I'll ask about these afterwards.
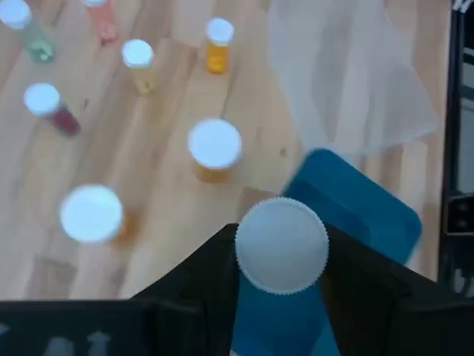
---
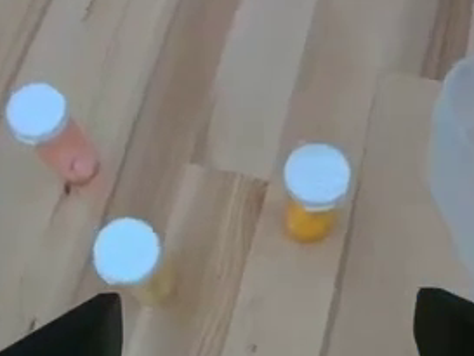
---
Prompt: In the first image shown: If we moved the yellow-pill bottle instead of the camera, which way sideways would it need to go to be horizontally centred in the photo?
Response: Right

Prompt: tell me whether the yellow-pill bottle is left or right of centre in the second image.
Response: Right

